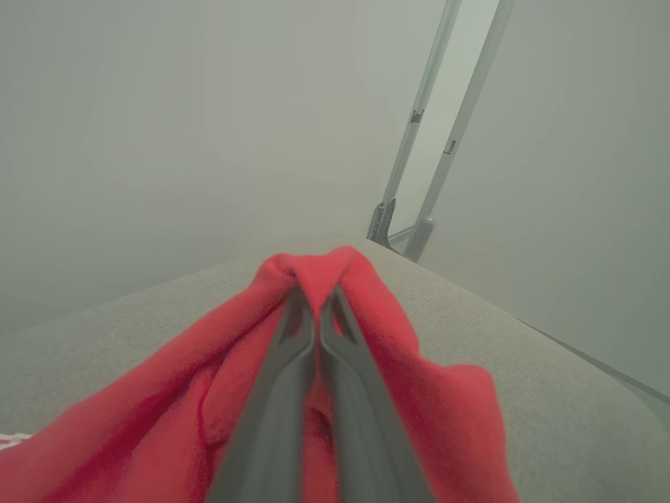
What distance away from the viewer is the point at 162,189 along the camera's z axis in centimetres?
55.4

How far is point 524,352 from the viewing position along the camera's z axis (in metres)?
0.396

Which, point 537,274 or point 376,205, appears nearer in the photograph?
point 537,274

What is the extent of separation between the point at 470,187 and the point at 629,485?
0.731 metres

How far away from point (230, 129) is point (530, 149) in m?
0.661

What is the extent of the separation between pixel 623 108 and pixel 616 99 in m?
0.023

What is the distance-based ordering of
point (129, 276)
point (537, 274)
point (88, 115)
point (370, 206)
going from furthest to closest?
1. point (370, 206)
2. point (537, 274)
3. point (129, 276)
4. point (88, 115)

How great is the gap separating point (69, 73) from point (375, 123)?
0.645 metres

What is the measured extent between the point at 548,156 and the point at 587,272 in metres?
0.275

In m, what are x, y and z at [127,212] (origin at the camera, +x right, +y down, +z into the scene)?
(-0.326, -0.062, 0.527)

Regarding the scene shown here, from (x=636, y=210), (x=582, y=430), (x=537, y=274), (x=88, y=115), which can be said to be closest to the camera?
(x=582, y=430)

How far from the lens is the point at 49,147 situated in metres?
0.413

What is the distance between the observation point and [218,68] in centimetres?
53.2

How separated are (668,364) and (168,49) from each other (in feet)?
3.614

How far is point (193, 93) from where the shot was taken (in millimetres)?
519

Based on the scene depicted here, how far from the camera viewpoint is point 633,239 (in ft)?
2.331

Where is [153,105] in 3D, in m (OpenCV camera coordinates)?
(-0.259, -0.209, 0.485)

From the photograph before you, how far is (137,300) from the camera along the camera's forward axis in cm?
33.4

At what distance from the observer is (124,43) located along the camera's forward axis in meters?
0.424

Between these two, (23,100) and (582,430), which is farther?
(23,100)

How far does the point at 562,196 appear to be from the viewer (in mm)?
779

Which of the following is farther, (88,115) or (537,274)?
(537,274)

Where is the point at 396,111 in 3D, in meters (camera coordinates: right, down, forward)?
(0.161, -0.367, 0.914)
